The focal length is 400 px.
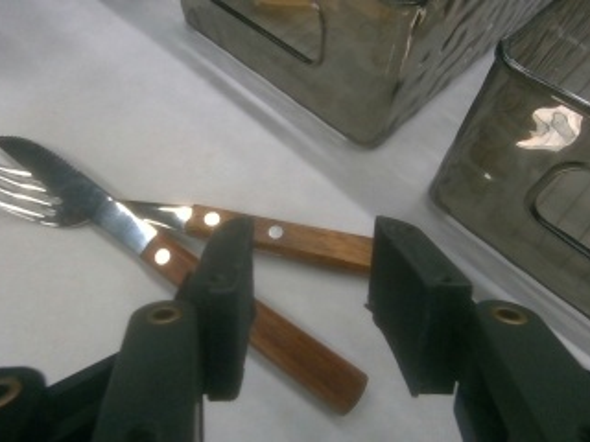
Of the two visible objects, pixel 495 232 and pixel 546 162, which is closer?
pixel 546 162

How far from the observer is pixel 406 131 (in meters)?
0.204

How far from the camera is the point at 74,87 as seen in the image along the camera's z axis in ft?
0.712

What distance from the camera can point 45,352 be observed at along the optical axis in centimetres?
14.9

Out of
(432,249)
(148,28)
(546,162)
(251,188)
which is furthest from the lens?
(148,28)

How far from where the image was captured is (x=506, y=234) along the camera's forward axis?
6.31 inches

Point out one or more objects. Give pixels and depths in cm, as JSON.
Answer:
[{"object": "knife", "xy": [165, 256], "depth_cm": 15.6}]

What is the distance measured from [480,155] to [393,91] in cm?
4.5

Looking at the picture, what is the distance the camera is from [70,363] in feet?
0.484

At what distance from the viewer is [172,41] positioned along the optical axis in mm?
236

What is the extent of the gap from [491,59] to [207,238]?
0.620ft

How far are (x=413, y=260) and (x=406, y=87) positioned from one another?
116mm

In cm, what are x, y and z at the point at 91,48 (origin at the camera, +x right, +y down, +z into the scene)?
(-12.2, -10.3, 23.3)

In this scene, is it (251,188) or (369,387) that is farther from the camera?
(251,188)

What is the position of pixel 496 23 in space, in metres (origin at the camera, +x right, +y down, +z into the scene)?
(0.103, -0.101, 0.208)

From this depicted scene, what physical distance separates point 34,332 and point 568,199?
0.224m

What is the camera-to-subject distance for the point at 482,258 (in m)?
0.172

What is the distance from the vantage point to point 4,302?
0.158 metres
